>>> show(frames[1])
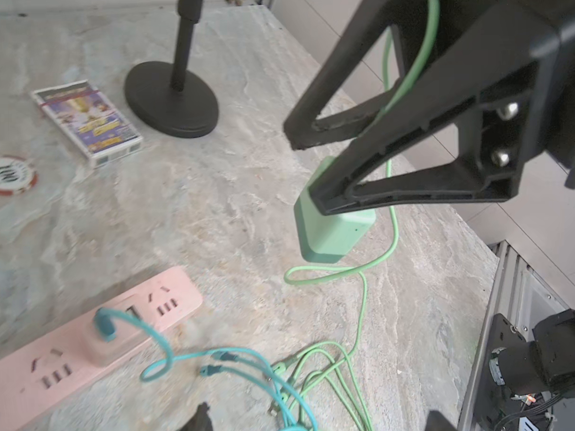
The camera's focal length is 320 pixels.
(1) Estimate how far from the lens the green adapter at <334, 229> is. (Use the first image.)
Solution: 15.7 centimeters.
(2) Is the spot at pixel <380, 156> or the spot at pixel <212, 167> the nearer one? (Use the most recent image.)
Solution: The spot at pixel <380, 156>.
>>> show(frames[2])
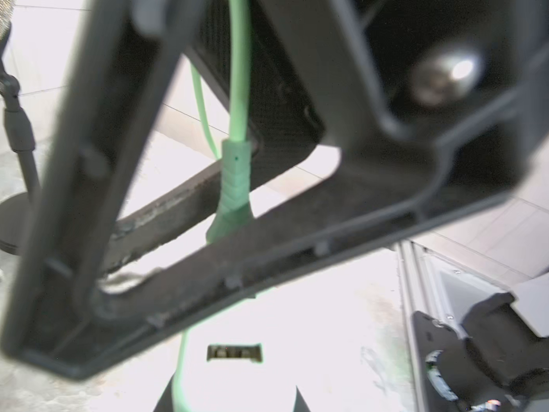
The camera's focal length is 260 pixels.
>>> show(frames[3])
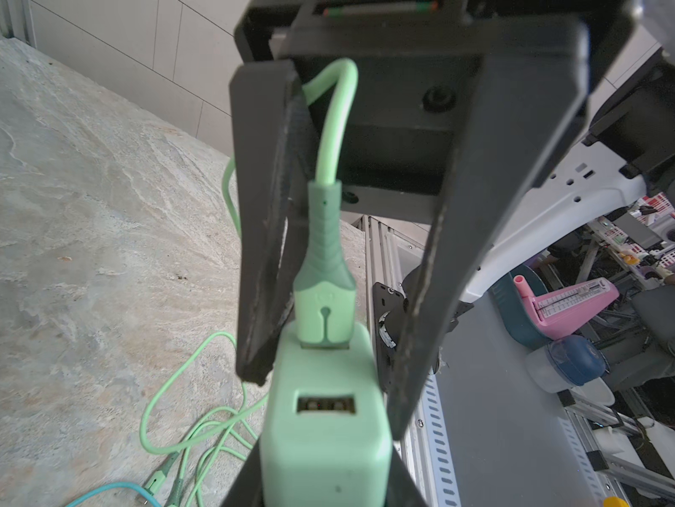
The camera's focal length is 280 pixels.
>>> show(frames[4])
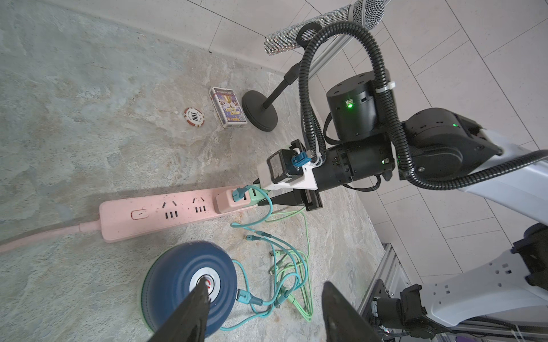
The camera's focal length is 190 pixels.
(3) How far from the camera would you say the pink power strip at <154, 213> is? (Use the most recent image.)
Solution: 24.7 centimeters.
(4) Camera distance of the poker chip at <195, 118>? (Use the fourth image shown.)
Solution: 37.4 centimeters.
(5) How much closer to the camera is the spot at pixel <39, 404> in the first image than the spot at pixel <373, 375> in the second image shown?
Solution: 14.0 centimeters.
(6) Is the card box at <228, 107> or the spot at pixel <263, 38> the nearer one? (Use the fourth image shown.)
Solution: The card box at <228, 107>.
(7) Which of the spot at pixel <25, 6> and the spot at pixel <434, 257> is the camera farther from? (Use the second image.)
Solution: The spot at pixel <434, 257>.
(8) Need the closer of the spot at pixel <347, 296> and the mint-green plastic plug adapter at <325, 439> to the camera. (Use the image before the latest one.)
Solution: The mint-green plastic plug adapter at <325, 439>.
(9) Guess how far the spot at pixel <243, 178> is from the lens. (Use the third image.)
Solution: 7.9 centimeters.
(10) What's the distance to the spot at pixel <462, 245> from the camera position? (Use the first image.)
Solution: 57.1 centimeters.
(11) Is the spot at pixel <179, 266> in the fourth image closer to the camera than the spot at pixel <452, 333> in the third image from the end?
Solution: Yes.
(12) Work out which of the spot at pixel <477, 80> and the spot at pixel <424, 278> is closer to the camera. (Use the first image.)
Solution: The spot at pixel <477, 80>.
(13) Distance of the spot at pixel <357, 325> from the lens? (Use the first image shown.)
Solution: 38.1 centimeters.
